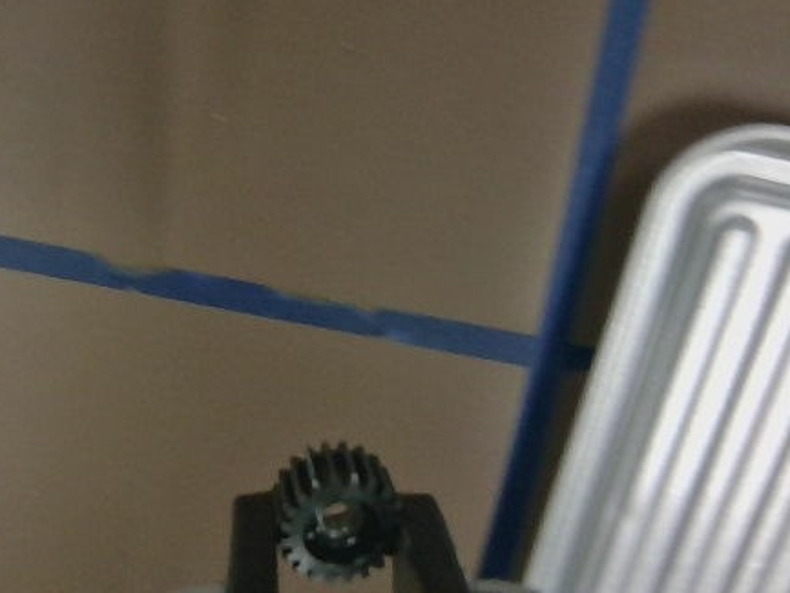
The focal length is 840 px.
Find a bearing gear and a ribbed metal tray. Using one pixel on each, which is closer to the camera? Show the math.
Bearing gear: pixel (338, 508), depth ≈ 14.4 cm
Ribbed metal tray: pixel (699, 506), depth ≈ 25.3 cm
Comparison: 14.4 < 25.3
Answer: bearing gear
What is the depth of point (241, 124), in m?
0.235
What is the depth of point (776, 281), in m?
0.231
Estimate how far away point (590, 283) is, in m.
0.238
